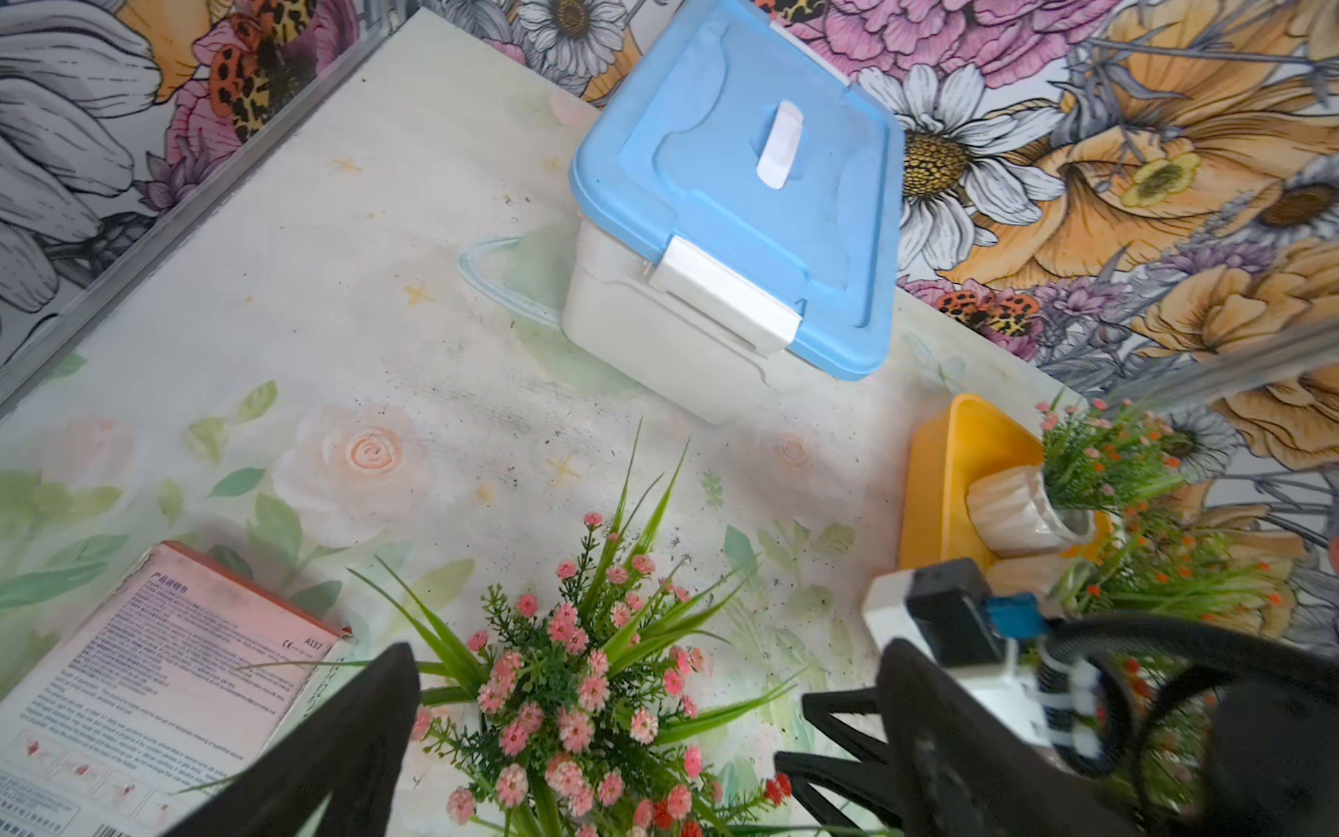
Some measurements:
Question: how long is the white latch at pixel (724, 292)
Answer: Roughly 9.3 centimeters.

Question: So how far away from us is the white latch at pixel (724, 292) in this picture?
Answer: Roughly 28.3 centimeters.

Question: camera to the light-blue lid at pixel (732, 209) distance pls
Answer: 31.4 centimeters, roughly.

